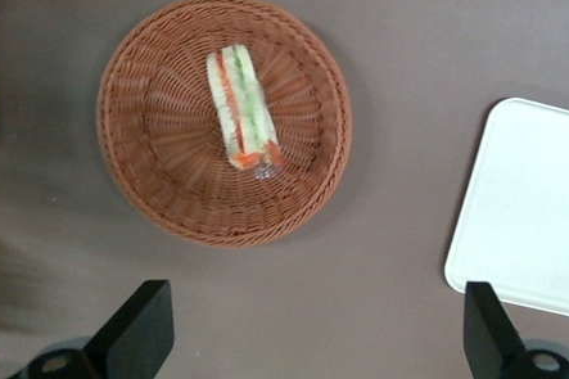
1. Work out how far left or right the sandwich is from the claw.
0.110 m to the left
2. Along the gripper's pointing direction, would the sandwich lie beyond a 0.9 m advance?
No
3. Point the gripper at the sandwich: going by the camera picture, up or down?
Up
